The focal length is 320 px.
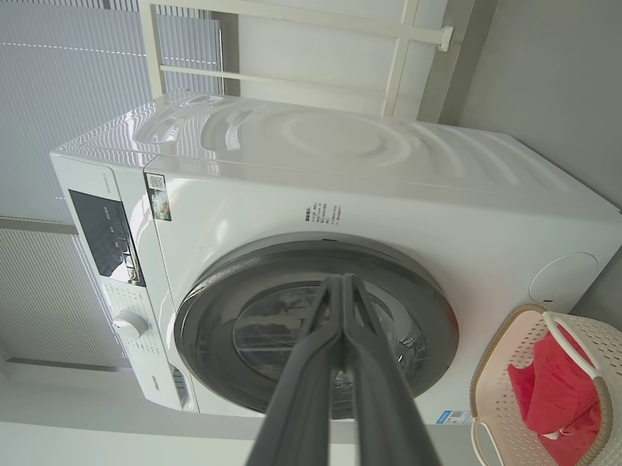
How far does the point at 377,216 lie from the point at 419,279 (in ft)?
0.34

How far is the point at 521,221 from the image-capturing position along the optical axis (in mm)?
410

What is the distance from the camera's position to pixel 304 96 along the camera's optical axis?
4.040 feet

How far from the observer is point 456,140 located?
26.62 inches

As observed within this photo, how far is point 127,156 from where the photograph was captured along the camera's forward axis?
462mm

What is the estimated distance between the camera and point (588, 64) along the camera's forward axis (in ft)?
1.93

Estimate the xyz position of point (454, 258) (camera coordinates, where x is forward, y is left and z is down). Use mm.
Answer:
(439, -202, 37)

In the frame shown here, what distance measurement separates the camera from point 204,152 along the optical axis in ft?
1.61

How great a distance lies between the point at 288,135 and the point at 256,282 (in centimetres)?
28.1

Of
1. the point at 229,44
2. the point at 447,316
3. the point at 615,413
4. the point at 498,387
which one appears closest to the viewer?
the point at 615,413

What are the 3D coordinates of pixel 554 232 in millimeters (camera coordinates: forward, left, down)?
(410, -329, -2)

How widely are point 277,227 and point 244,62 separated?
38.83 inches

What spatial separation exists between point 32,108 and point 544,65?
176.6 cm

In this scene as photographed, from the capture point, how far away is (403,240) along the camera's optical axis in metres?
0.43

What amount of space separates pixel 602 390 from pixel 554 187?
0.33 metres

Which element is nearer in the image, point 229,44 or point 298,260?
point 298,260

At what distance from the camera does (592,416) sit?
0.37 metres

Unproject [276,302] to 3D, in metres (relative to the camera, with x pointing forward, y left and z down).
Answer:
(0.488, 0.052, 0.107)

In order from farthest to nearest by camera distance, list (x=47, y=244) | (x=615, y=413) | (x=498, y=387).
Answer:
(x=47, y=244)
(x=498, y=387)
(x=615, y=413)

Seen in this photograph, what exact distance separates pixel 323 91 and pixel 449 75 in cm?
44.2

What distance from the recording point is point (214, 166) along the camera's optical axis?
1.487 ft

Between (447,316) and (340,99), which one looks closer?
(447,316)

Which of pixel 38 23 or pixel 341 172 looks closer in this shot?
pixel 341 172
